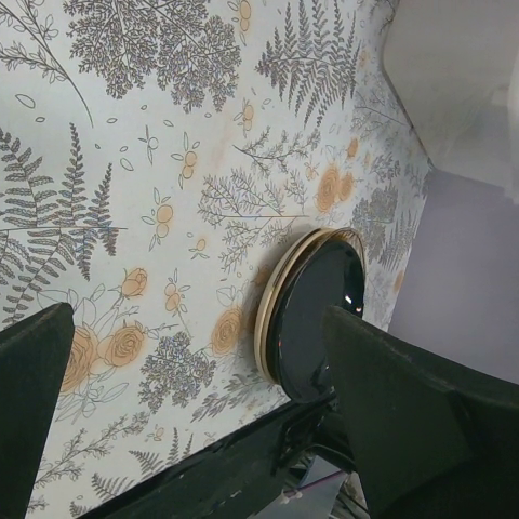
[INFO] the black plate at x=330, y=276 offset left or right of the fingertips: Right by 11.9 cm
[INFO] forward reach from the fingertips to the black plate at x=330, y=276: 15.8 cm
